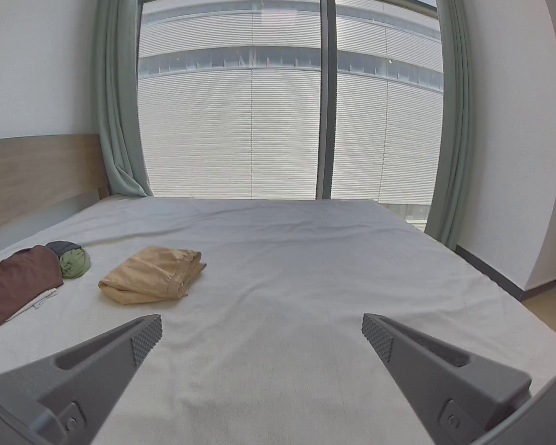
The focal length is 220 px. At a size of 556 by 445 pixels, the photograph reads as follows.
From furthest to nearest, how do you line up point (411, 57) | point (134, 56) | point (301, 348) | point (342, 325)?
point (411, 57), point (134, 56), point (342, 325), point (301, 348)

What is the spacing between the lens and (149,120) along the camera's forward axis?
128.4 cm

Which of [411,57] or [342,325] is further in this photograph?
[411,57]

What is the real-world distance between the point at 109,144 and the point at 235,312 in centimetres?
145.2

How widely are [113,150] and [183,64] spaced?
0.781 m

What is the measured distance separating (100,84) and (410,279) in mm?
1963

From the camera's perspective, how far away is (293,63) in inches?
51.12

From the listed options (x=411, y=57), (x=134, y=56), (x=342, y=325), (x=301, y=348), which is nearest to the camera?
(x=301, y=348)

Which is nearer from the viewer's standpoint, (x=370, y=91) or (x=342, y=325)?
(x=342, y=325)

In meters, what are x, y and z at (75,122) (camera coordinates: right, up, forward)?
(-1.316, 0.642, 0.972)

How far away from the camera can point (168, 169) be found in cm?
140.8

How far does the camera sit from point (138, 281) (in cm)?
47.2

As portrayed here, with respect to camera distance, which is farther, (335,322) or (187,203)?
(187,203)

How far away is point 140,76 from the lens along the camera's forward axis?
3.858 feet

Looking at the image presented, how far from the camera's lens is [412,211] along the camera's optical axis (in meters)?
1.586

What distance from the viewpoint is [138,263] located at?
53.6cm

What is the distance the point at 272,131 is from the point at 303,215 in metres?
0.687

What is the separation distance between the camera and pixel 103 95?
1.039 meters

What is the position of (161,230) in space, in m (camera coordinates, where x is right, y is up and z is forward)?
(-0.497, -0.041, 0.852)

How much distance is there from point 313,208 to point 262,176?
48.2 centimetres

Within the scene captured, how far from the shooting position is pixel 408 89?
1.299 meters

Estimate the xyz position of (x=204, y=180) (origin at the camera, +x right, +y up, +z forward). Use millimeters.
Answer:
(-522, 297, 1475)

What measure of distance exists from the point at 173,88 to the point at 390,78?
156.2 cm
